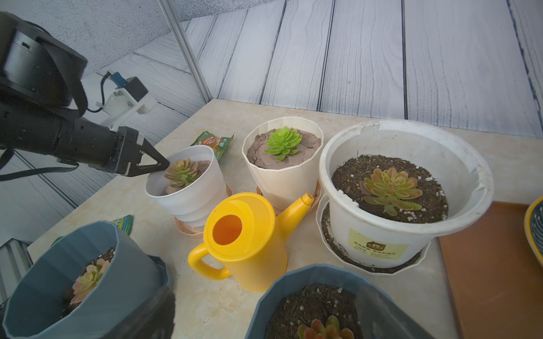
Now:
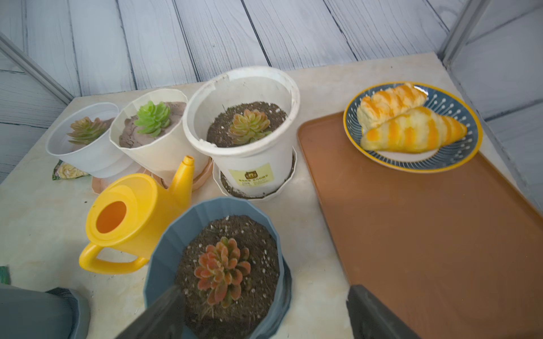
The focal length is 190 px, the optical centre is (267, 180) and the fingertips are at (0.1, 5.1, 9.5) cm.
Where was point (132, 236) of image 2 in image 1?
[240, 261]
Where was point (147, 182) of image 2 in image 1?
[266, 209]
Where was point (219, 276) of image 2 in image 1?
out of view
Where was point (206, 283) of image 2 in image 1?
out of view
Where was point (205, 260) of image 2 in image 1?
[310, 337]
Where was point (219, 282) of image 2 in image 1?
out of view
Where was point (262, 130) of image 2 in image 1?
[409, 199]
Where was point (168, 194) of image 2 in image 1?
[278, 226]
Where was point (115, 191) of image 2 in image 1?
[235, 204]
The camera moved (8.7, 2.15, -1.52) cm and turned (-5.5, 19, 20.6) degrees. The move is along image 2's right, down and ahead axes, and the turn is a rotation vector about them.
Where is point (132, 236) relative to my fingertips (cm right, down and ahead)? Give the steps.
Same point in image 1: (240, 261)
Lens distortion: small
Corrected for the turn = (240, 261) rotated by (5.5, -19, -20.6) degrees = (204, 262)
Disparity in x = 204 − 132 = 72 px
Pixels from centre = 204 − 267 = -63 px
Depth = (focal length × move right − pixels from centre × move ahead) / disparity = (190 × 8.7 − (-63) × (-1.52)) / 72 = (1653 − 95.76) / 72 = 1557.24 / 72 = 21.6 cm
Right of the camera ≈ -15.4 cm
Down from the camera ≈ 5.9 cm
From the fingertips = (right, down, depth) − fingertips = (-15.4, 5.9, 21.6) − (0.1, 5.1, 9.5) = (-15.5, 0.8, 12.1) cm
If I closed now, would that point be between the fingertips? no
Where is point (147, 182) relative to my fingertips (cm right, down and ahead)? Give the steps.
Same point in image 1: (266, 209)
Lens distortion: small
Corrected for the turn = (266, 209) rotated by (5.5, -19, -20.6) degrees = (210, 202)
Disparity in x = 210 − 147 = 63 px
Pixels from centre = 210 − 267 = -57 px
Depth = (focal length × move right − pixels from centre × move ahead) / disparity = (190 × 8.7 − (-57) × (-1.52)) / 63 = (1653 − 86.64) / 63 = 1566.36 / 63 = 24.9 cm
Right of the camera = (x − centre x) × depth / focal length = (147 − 267) × 24.9 / 190 = -15.7 cm
Down from the camera = (y − centre y) × depth / focal length = (182 − 180) × 24.9 / 190 = 0.3 cm
From the fingertips = (right, down, depth) − fingertips = (-15.7, 0.3, 24.9) − (0.1, 5.1, 9.5) = (-15.8, -4.8, 15.4) cm
If I closed now, would that point be between the fingertips? no
